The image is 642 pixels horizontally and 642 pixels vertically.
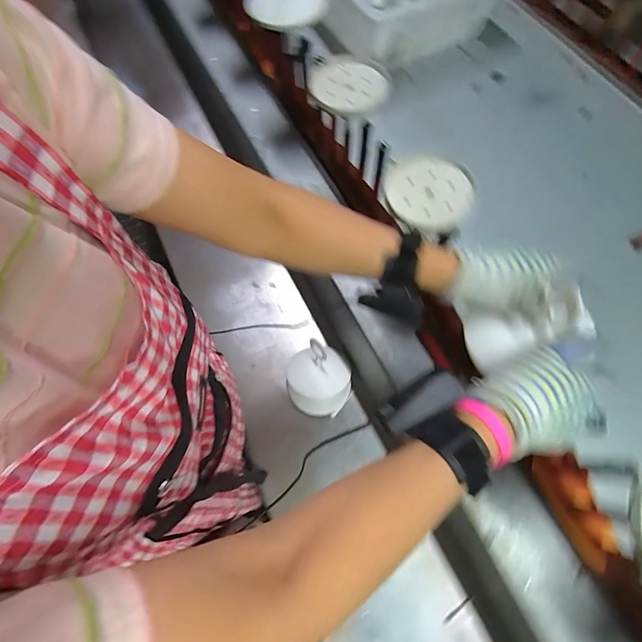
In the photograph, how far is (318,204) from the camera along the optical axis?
0.335m

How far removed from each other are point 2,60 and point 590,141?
34.70 inches

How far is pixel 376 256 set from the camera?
336 millimetres

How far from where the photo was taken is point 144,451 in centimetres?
23.5

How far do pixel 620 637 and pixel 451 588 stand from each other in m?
0.230

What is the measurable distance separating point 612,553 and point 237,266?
2.544 feet

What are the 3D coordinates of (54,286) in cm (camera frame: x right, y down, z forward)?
(-14.7, -1.9, 19.0)

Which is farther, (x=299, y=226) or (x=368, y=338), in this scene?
(x=368, y=338)

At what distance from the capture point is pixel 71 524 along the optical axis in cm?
19.6

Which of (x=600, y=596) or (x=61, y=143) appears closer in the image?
(x=61, y=143)

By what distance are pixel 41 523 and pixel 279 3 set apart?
2.457ft

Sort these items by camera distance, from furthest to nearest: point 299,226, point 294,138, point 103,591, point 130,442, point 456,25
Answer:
point 456,25
point 294,138
point 299,226
point 130,442
point 103,591

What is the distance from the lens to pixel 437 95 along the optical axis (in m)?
0.759

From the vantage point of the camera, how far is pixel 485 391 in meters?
0.301

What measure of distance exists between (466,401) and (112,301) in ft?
0.926

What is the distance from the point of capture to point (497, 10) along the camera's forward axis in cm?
78.1

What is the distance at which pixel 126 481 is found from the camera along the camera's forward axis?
23.5 cm

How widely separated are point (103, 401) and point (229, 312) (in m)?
0.585

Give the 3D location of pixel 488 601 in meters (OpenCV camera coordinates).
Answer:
(0.274, 0.461, 0.564)

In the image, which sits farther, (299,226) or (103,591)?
(299,226)

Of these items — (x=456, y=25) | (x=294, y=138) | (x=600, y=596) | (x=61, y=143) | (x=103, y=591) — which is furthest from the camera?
(x=456, y=25)

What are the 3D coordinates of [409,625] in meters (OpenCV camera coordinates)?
(0.145, 0.495, 0.558)

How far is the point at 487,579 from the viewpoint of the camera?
0.574 meters
